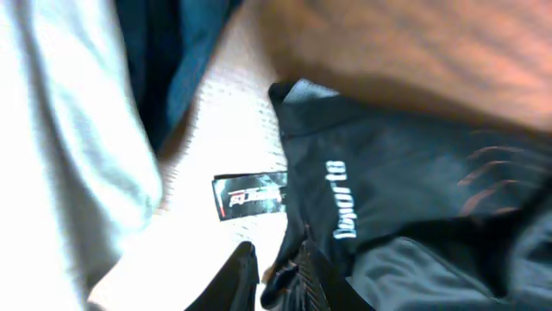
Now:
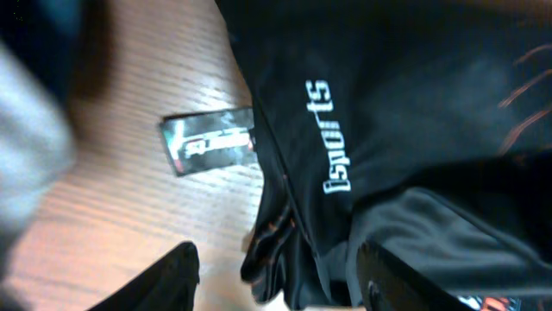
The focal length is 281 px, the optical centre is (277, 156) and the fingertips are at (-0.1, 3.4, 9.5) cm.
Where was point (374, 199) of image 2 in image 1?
[372, 245]
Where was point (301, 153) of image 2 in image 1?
[321, 209]
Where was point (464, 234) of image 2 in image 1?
[439, 274]
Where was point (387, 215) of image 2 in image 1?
[382, 257]
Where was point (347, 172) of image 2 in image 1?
[354, 223]
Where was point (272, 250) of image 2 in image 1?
[290, 282]
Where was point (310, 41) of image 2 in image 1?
[334, 137]
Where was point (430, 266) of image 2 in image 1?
[416, 299]
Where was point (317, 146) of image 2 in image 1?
[332, 204]
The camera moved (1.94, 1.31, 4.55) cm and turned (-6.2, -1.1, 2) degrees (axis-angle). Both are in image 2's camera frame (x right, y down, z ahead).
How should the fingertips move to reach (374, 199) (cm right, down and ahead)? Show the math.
In image 1: (372, 245)
Lens distortion: small, but the shift is too small to rely on once the turn is undone
Estimated depth ≈ 14.3 cm
Right of the camera = (x − centre x) × depth / focal length = (374 − 277) × 14.3 / 281 = 4.9 cm
Down from the camera = (y − centre y) × depth / focal length = (199 − 156) × 14.3 / 281 = 2.2 cm
Offset = (right, down, depth) − fingertips = (4.9, 2.2, 14.3) − (-0.1, 3.4, 9.5) = (5.0, -1.2, 4.8) cm
Between the fingers? no
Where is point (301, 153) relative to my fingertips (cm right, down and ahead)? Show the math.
In image 1: (321, 209)
Lens distortion: small
With the camera's turn undone = (321, 209) rotated by (6.2, 1.1, -2) degrees = (327, 177)
Parallax in x = 327 − 301 = 26 px
Pixels from centre = 327 − 277 = 50 px
Depth = (focal length × move right − pixels from centre × move ahead) / parallax = (281 × 1.94 − 50 × 4.55) / 26 = (545.14 − 227.5) / 26 = 317.64 / 26 = 12.2 cm
Right of the camera = (x − centre x) × depth / focal length = (301 − 277) × 12.2 / 281 = 1.0 cm
Down from the camera = (y − centre y) × depth / focal length = (153 − 156) × 12.2 / 281 = -0.1 cm
Offset = (right, down, depth) − fingertips = (1.0, -0.1, 12.2) − (-0.1, 3.4, 9.5) = (1.1, -3.5, 2.7) cm
Between the fingers? no
